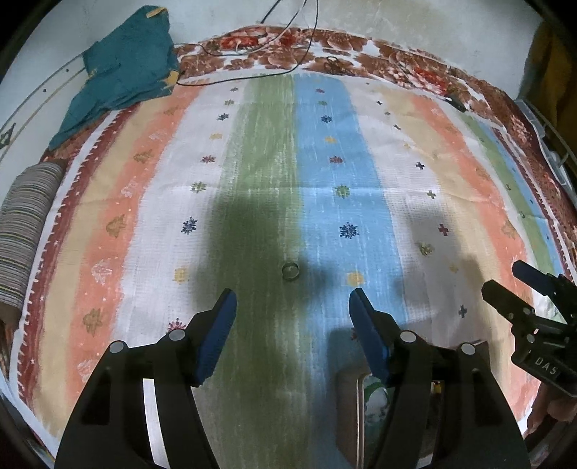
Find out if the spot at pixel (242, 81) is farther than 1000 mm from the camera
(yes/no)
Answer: No.
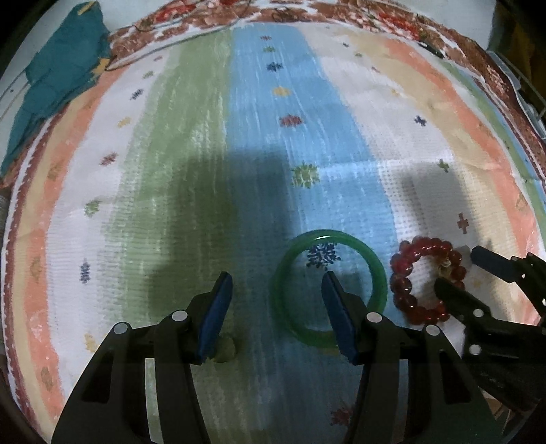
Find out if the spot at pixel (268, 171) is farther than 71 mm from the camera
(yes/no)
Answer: Yes.
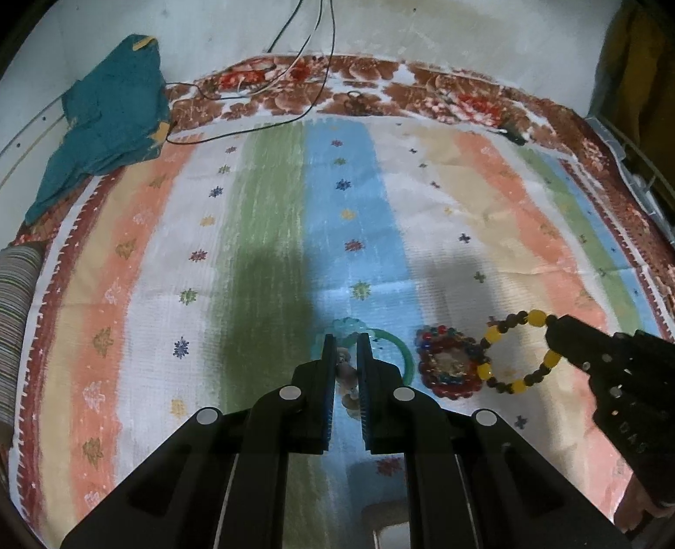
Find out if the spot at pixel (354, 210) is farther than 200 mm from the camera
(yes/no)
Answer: Yes.
